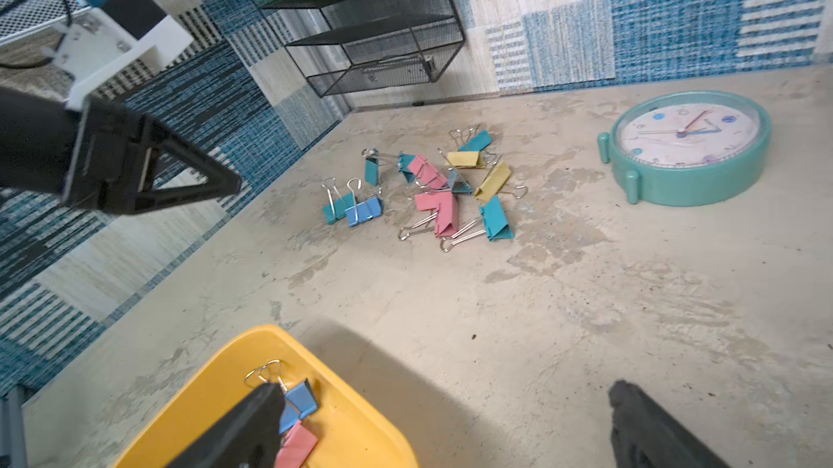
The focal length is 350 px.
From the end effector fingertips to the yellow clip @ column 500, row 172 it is 36 cm.
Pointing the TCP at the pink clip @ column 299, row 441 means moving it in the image down.
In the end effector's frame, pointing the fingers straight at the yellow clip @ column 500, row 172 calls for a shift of 7 cm to the right and 7 cm down.
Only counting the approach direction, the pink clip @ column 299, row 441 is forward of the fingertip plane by 11 cm.
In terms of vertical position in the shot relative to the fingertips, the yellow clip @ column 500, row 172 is further up.
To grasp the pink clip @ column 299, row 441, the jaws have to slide left.
